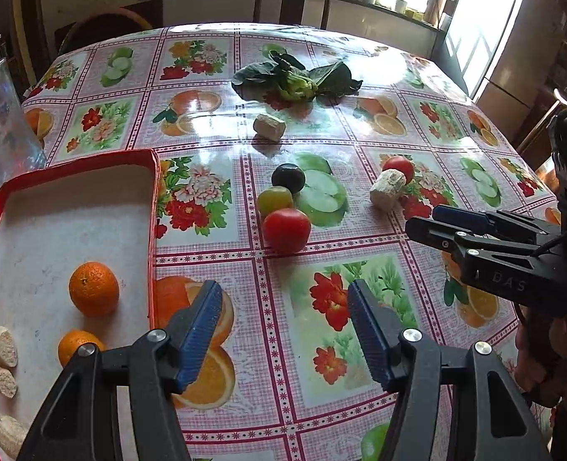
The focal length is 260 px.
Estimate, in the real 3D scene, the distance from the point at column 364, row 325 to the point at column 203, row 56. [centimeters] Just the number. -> 38.9
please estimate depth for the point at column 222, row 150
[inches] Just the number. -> 9.3
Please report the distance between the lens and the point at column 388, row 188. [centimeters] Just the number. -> 20.4
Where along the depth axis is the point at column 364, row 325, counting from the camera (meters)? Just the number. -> 0.092
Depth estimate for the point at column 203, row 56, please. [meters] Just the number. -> 0.302
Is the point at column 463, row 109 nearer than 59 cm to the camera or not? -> Yes.
